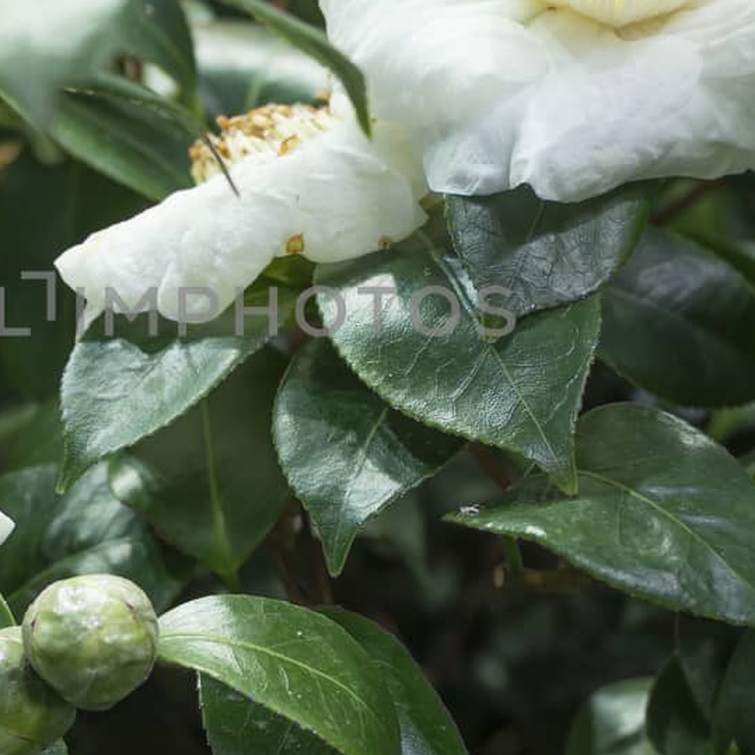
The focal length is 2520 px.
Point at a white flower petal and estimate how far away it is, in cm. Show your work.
Pixel: (250, 224)
Opposite edges: (74, 287), (411, 175)
Span in pixels = sqrt((411 - 74)^2 + (287 - 175)^2) = 355 px
Physical span: about 4.5 cm
Distance from the camera = focal length * physical span / span in pixels = 2520 * 4.5 / 355 = 31.9 cm
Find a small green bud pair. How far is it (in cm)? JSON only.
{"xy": [45, 668], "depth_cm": 29.6}
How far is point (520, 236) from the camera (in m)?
0.32
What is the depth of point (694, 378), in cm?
35.2
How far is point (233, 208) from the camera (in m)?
0.32
